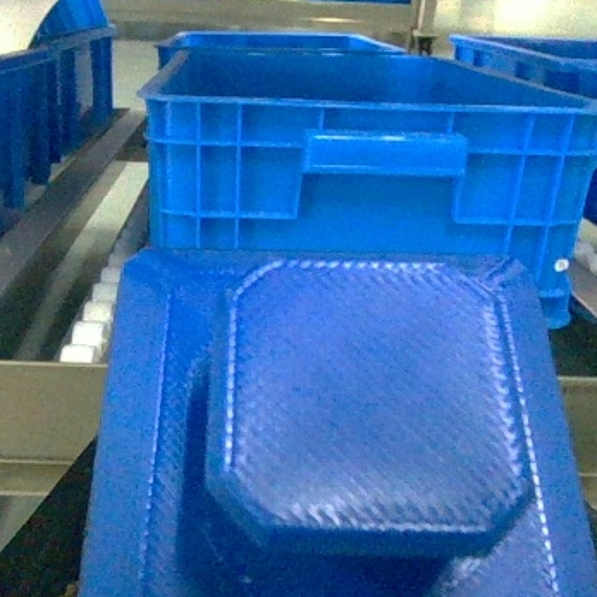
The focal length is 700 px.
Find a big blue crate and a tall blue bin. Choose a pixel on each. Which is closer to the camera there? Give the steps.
Big blue crate: pixel (284, 152), depth: about 45.2 cm
Tall blue bin: pixel (338, 480), depth: about 6.0 cm
Compare the depths: 6.0 < 45.2
Answer: tall blue bin
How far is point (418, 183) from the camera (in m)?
0.466
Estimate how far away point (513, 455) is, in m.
0.061
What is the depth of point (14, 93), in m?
0.681
